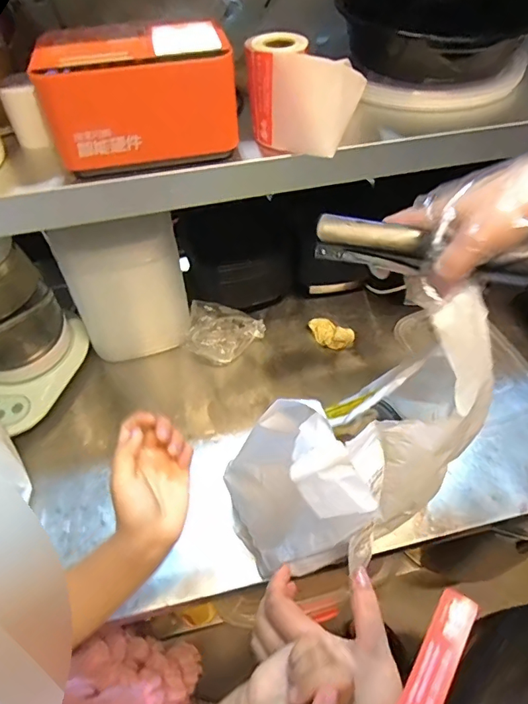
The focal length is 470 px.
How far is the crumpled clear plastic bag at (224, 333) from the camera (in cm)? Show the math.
Edge pixels: (190, 316), (264, 337)
Real size ≈ 10.7 cm
Size in pixels = √((264 − 190)² + (337 − 316)²) = 77 px
Distance from the camera = focal length × real size / size in pixels = 470 × 10.7 / 77 = 65.3 cm
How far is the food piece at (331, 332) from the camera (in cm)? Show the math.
Edge pixels: (307, 325), (353, 344)
Real size ≈ 7.2 cm
Size in pixels = √((353 − 307)² + (344 − 325)²) = 50 px
Distance from the camera = focal length × real size / size in pixels = 470 × 7.2 / 50 = 67.7 cm
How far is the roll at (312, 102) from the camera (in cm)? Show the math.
Edge pixels: (299, 34), (299, 154)
Real size ≈ 11.8 cm
Size in pixels = 154 − 34 = 120 px
Distance from the camera = focal length × real size / size in pixels = 470 × 11.8 / 120 = 46.2 cm
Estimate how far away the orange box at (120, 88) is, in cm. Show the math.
Edge pixels: (29, 79), (235, 79)
Real size ≈ 19.5 cm
Size in pixels = 235 − 29 = 206 px
Distance from the camera = focal length × real size / size in pixels = 470 × 19.5 / 206 = 44.5 cm
